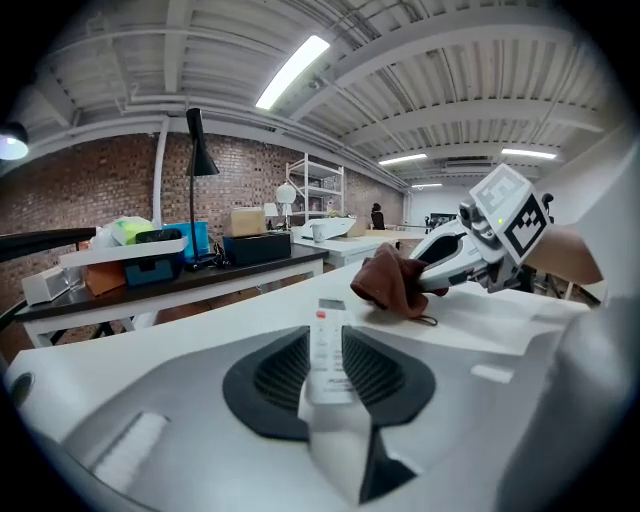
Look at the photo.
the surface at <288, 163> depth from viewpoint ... 2.7 metres
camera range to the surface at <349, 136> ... 3.0 metres
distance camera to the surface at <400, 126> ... 2.3 metres
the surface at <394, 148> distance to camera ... 3.5 metres
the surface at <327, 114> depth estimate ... 2.3 metres
